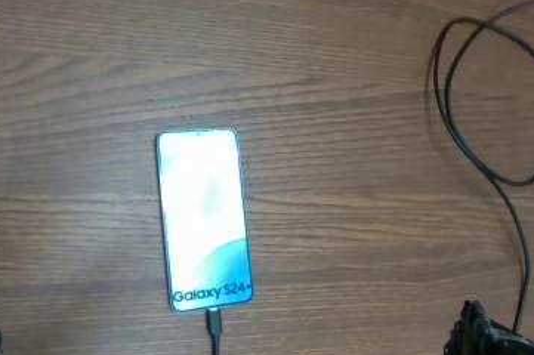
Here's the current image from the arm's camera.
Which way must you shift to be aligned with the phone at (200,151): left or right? left
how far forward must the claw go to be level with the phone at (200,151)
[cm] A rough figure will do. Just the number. 33
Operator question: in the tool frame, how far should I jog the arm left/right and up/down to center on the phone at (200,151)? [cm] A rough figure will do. left 3 and down 11
